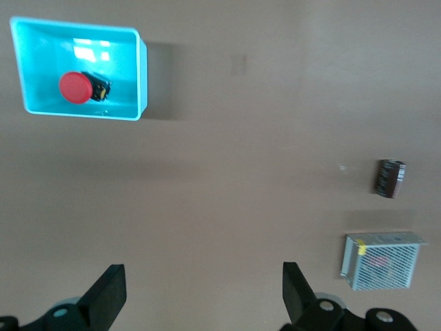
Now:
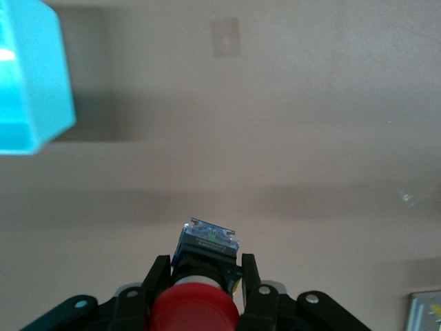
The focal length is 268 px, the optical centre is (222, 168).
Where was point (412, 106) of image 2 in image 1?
[345, 111]
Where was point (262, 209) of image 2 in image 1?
[253, 169]
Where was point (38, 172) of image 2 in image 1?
[120, 135]
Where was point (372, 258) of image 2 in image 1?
[321, 207]
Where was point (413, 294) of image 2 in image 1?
[347, 235]
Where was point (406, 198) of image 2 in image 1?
[343, 169]
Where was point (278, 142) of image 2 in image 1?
[265, 127]
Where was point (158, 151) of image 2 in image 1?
[193, 127]
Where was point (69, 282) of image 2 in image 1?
[127, 209]
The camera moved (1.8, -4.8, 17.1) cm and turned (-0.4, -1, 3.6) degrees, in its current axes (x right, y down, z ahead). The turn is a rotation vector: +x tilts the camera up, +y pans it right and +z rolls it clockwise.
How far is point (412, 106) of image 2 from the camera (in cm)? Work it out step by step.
In image 1: (345, 111)
Lens distortion: small
Without the rotation = (345, 111) rotated by (0.4, 1, -3.6) degrees = (347, 101)
Disparity in x = 347 - 412 = -65 px
Pixels from centre = 347 - 222 = 125 px
Depth = (focal length * move right - pixels from centre * move ahead) / disparity = (268 * 1.8 - 125 * 17.1) / (-65) = (482.4 - 2137.5) / (-65) = -1655.1 / (-65) = 25.5 cm
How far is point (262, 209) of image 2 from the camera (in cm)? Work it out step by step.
In image 1: (253, 169)
Lens distortion: small
Without the rotation = (253, 169) rotated by (0.4, 1, -3.6) degrees = (258, 165)
Disparity in y = 165 - 209 = -44 px
Pixels from centre = 165 - 168 = -3 px
Depth = (focal length * move down - pixels from centre * move ahead) / disparity = (268 * (-4.8) - (-3) * 17.1) / (-44) = (-1286.4 - (-51.3)) / (-44) = -1235.1 / (-44) = 28.1 cm
